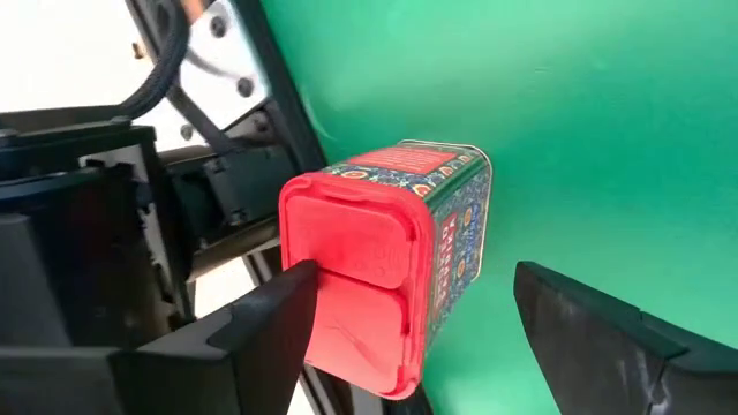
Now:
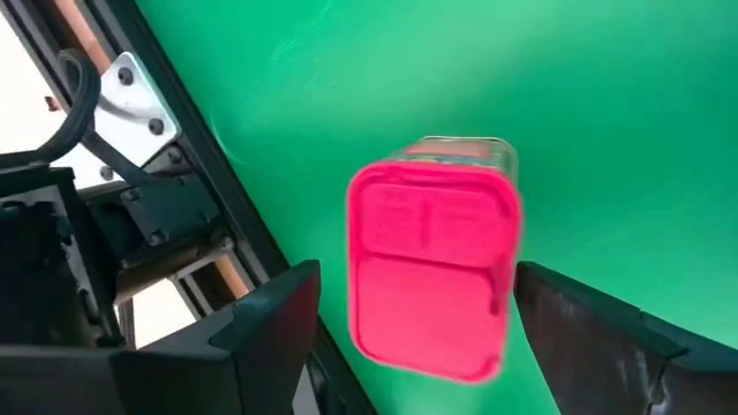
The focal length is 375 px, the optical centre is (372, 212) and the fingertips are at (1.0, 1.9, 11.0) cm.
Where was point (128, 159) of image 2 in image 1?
[211, 120]
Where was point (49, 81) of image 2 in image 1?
[138, 25]
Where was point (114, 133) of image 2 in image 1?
[200, 90]
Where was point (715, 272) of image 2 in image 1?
out of view
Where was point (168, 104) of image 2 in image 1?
[260, 62]
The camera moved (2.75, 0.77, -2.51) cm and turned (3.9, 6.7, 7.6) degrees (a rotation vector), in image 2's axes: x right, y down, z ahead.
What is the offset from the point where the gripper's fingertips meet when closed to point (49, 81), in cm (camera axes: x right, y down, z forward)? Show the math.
Same point in image 1: (138, 25)
Lens distortion: small
Without the rotation = (138, 25) rotated by (-3.9, -6.7, -7.6) degrees = (57, 78)
Shift in x = 57 - 49 = 8 px, too small to triangulate
Depth ≈ 23.4 cm
Right of the camera ≈ -20.5 cm
Down from the camera ≈ -8.3 cm
From the fingertips = (right, down, depth) - fingertips = (-20.5, -8.3, 23.4) - (1.0, 1.9, 11.0) = (-21.5, -10.2, 12.4) cm
Is that point where the fingertips would close? no
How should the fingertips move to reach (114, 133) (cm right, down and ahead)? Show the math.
Same point in image 1: (200, 90)
Lens distortion: small, but there's too little parallax to triangulate reliably
Depth ≈ 21.3 cm
Right of the camera ≈ -14.8 cm
Down from the camera ≈ -4.6 cm
From the fingertips = (right, down, depth) - fingertips = (-14.8, -4.6, 21.3) - (1.0, 1.9, 11.0) = (-15.8, -6.5, 10.3) cm
Is that point where the fingertips would close? no
